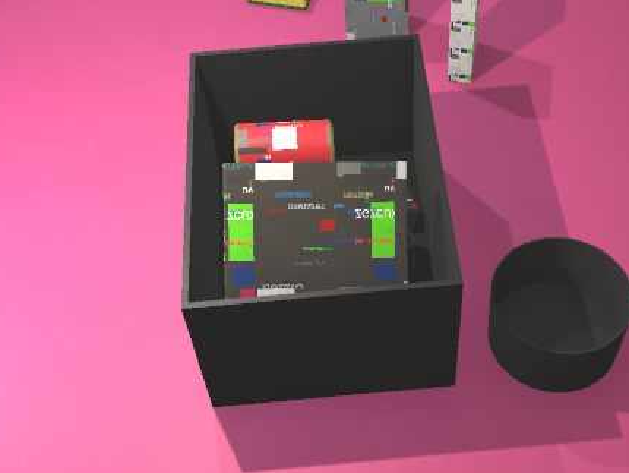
Give me the range from the camera to the pot located at (578,314). Give it in metres. Return JSON. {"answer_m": 1.27}
what depth is pixel (511,280) at
Give it in metres. Return JSON. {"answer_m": 1.28}
Distance of pixel (599,268) from the lens in metres? Return JSON. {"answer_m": 1.24}
Is pixel (335,28) at a shallower depth than pixel (401,163)? Return JSON. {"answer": false}
Does pixel (448,346) fall at a range of less than 0.47 m from the camera? Return JSON. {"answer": false}
Kindly provide the distance between the pot located at (578,314) and pixel (599,268). Give it in metres. Return JSON. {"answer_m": 0.07}
